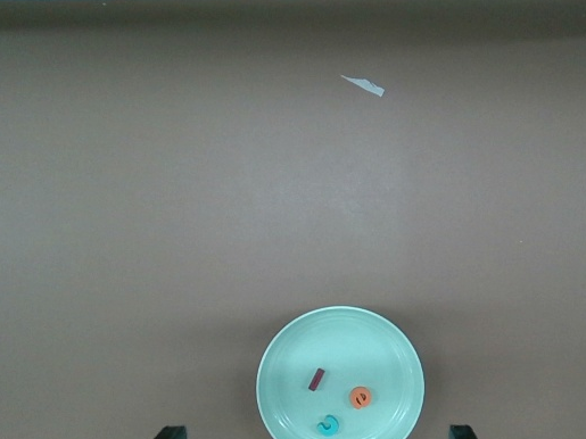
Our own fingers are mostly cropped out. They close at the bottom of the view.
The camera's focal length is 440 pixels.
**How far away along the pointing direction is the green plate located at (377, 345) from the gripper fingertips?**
roughly 36.6 cm

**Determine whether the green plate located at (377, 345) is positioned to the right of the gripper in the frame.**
yes

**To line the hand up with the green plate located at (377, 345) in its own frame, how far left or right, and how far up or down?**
right: 4.6 cm and down: 6.3 cm

